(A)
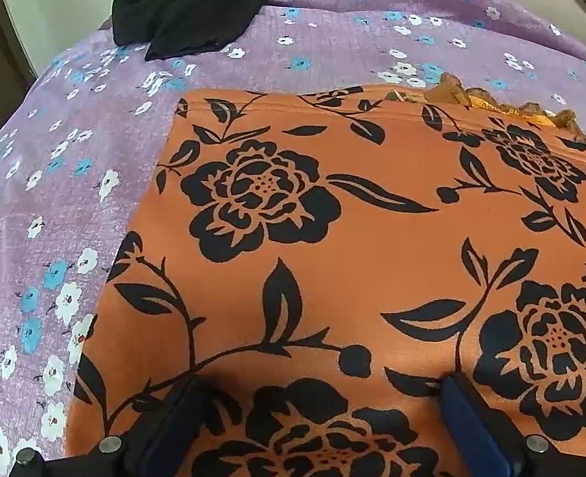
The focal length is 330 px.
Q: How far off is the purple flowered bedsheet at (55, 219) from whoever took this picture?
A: 19.9 cm.
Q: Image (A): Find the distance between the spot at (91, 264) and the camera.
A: 16.8 cm.
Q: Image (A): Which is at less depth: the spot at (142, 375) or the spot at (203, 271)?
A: The spot at (142, 375).
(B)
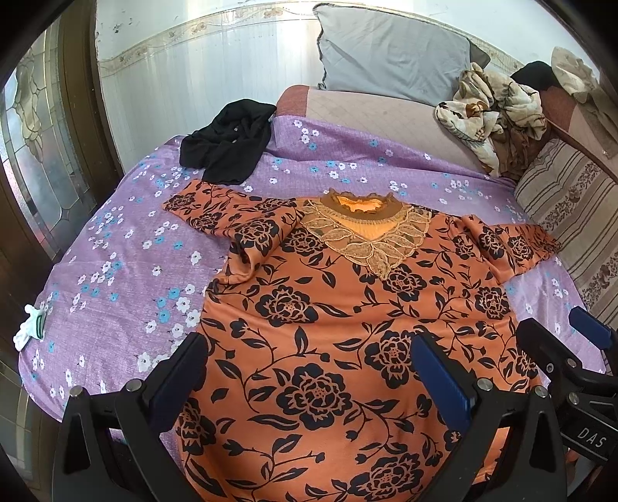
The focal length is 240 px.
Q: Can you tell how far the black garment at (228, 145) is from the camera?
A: 54.2 cm.
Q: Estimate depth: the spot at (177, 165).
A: 60.0 cm.
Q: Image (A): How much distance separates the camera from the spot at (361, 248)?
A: 13.1 cm.
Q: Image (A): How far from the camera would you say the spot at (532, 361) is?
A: 9.4 cm.
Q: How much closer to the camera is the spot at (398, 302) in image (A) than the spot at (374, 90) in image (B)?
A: 48.9 cm.
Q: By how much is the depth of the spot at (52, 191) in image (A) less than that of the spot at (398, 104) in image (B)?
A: 35.6 cm.
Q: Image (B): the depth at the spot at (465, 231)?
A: 41.3 cm.
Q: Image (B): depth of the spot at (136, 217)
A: 45.3 cm.
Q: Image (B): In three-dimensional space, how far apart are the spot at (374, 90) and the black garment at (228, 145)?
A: 50.7 cm.
